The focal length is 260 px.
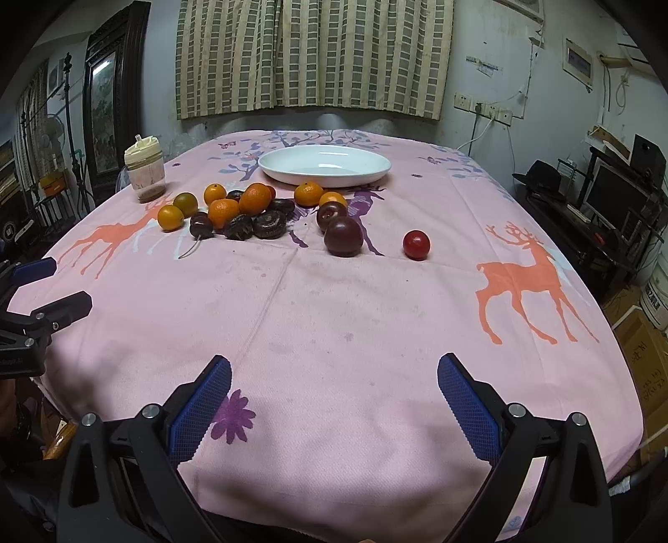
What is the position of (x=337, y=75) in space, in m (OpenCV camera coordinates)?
(0.008, -0.987, 0.922)

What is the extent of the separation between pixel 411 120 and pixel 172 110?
55.96 inches

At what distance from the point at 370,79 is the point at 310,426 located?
4.305 ft

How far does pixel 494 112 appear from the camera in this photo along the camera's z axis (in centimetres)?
92.0

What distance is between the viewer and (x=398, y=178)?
47.1 cm

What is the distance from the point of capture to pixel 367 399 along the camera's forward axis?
14.8cm

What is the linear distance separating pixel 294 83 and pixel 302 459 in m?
1.265

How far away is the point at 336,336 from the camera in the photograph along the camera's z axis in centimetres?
18.8

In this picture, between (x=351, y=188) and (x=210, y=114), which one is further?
(x=210, y=114)

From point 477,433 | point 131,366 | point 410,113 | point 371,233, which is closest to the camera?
point 477,433

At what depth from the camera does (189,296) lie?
0.697ft

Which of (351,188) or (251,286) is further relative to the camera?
(351,188)

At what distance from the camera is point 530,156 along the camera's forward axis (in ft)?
3.269

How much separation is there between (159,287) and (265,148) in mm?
538

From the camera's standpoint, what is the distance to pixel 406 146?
71.2 centimetres

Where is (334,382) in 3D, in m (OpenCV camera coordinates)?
(-0.001, 0.063, 0.157)

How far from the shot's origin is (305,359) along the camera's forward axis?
17.0 centimetres

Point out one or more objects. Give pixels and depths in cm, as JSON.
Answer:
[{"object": "tomato", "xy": [416, 244], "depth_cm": 26.2}, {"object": "plate", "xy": [325, 166], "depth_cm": 49.8}, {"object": "plum", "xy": [344, 236], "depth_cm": 25.3}]
